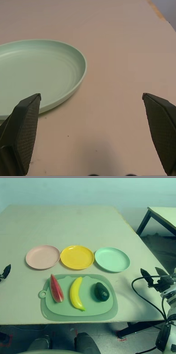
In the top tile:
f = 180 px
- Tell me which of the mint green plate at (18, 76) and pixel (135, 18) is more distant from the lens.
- Pixel (135, 18), it's more distant.
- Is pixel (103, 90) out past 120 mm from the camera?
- yes
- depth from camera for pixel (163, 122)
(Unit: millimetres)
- Maybe 97 mm.
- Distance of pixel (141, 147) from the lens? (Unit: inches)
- Roughly 7.2 in from the viewpoint.
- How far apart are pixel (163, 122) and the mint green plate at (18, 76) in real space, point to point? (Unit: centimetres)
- Looks like 22.5 cm.
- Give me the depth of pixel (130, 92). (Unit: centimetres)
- Somewhere near 24.5 cm.
